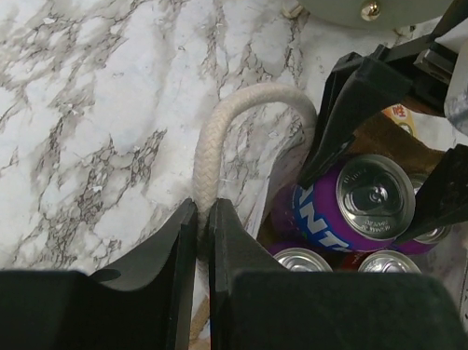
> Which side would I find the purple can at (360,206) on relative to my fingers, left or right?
Right.
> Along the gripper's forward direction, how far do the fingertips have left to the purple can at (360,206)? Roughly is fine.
4 centimetres.
